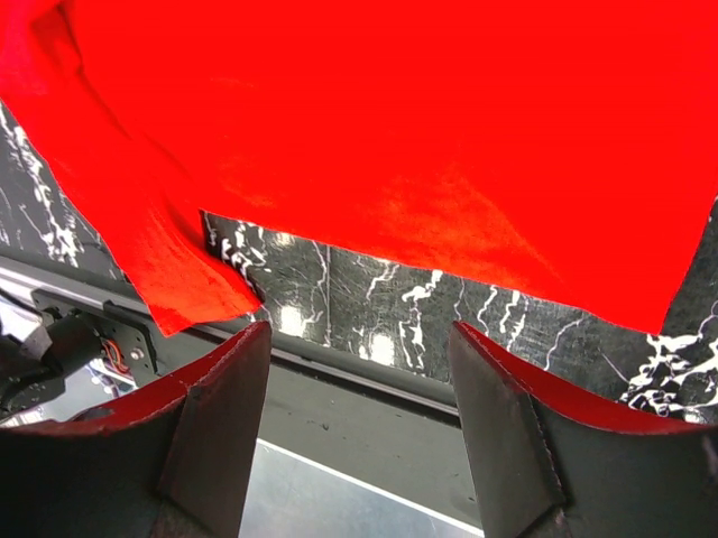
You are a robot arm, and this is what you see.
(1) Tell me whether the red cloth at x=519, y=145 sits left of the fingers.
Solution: No.
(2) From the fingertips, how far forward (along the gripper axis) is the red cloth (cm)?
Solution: 13.3 centimetres or so.
